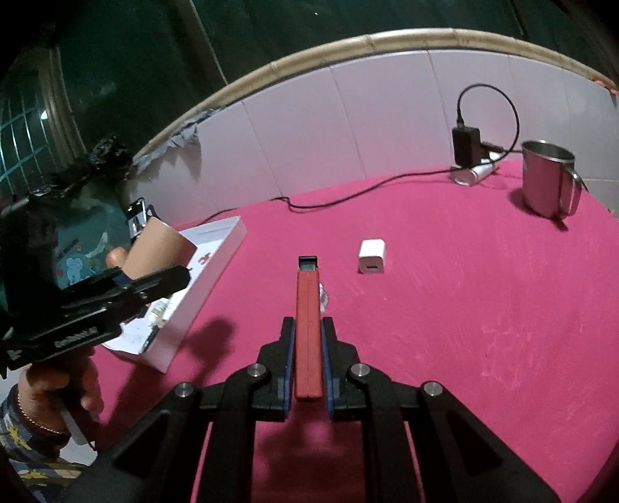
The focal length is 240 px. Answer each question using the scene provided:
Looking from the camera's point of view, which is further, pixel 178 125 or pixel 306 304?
pixel 178 125

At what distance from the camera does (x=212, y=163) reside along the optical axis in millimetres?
520

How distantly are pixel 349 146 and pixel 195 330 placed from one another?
1.407 ft

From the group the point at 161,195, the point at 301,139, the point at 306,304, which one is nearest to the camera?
the point at 306,304

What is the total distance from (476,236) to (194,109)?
2.101ft

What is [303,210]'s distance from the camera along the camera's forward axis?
1.461 ft

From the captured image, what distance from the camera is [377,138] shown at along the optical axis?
16.19 inches

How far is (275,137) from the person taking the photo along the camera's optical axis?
455 millimetres

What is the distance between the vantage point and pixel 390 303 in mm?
216

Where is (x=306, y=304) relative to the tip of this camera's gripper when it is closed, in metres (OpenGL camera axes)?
(-0.001, 0.015, 0.011)

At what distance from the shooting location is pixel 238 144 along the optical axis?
479mm

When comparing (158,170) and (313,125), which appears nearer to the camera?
(313,125)

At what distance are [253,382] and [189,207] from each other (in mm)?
670

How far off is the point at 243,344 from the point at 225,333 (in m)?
0.04

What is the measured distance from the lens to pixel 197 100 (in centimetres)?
51.5

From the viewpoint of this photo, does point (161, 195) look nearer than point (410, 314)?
No

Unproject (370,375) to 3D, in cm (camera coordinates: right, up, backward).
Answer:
(2.2, -3.9, -7.3)

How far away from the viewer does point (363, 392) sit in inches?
2.73

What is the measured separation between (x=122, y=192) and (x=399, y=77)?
88.5cm

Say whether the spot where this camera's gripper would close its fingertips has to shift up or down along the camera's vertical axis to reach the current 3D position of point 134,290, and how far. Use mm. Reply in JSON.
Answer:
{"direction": "up", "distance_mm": 18}

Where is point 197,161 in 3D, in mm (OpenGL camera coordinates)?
(-277, 253, -523)

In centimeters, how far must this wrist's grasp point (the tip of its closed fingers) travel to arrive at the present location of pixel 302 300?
1.9

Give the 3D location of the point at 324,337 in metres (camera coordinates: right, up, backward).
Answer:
(0.008, -0.033, -0.101)

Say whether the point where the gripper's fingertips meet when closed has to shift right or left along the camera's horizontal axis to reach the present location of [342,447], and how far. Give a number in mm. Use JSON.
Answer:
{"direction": "right", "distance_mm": 24}

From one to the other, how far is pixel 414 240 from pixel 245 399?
26.8 centimetres

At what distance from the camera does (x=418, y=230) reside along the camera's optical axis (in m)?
0.28

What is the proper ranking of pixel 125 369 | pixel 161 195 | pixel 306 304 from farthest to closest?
pixel 161 195
pixel 125 369
pixel 306 304
